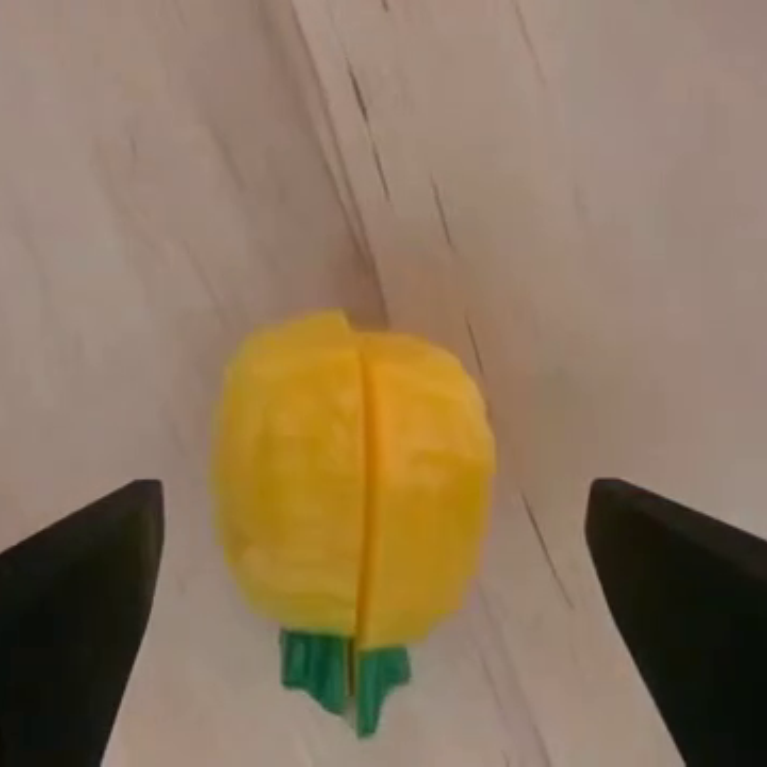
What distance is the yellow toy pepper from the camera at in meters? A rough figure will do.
About 0.10m.

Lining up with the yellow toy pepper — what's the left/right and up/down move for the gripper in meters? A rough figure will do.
0.01m to the left, 0.01m up.

